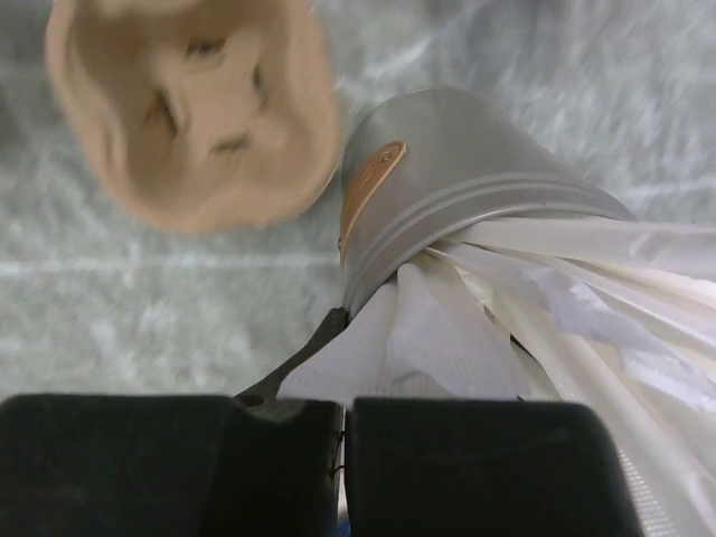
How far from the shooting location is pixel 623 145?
30.0cm

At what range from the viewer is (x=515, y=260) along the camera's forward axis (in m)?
0.107

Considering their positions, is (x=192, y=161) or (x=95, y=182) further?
(x=95, y=182)

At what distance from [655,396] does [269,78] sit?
0.194m

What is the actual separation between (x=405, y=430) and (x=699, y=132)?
37.5 cm

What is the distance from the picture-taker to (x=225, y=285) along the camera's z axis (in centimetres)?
28.3

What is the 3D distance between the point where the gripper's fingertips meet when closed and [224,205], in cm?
8.8

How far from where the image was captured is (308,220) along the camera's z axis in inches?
10.91

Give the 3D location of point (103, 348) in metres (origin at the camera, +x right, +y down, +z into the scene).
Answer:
(-0.171, 0.053, 0.284)

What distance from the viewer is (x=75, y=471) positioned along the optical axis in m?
0.030

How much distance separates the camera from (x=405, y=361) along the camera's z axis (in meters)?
0.075

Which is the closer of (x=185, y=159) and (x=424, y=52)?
(x=185, y=159)

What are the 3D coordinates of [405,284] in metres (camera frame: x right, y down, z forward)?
(0.009, 0.004, 0.102)

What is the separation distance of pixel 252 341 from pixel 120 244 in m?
0.103

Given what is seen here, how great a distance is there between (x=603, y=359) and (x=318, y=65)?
15.5 cm

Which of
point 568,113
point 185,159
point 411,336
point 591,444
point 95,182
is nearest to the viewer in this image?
point 591,444

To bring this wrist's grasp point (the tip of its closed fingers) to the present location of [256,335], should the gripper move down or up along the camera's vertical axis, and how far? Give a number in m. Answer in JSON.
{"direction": "down", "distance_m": 0.029}

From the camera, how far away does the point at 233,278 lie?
282 mm

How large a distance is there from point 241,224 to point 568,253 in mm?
144

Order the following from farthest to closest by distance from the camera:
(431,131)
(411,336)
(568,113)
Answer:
(568,113), (431,131), (411,336)

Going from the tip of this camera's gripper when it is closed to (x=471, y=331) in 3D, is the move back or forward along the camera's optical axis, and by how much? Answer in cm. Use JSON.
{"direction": "back", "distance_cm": 6.7}

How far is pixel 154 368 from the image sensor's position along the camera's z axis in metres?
0.296

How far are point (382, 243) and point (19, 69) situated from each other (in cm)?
21.8

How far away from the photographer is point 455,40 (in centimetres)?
25.2

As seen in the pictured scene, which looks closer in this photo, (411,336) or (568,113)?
(411,336)

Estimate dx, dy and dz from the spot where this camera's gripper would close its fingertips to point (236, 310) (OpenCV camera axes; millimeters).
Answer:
(-81, 11, 142)

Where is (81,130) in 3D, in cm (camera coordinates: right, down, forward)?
(-11.3, -5.4, 17.3)
